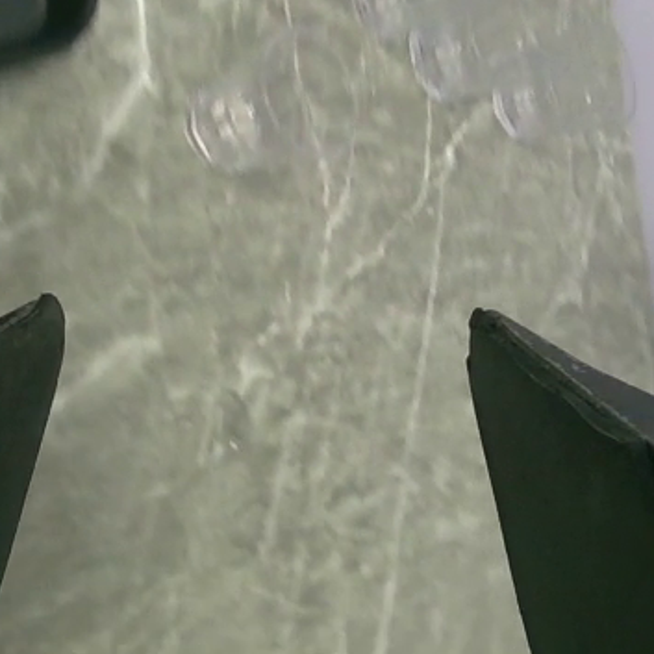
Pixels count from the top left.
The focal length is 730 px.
The camera is separated from the short faceted tumbler at 280,110 by 42.6 cm.
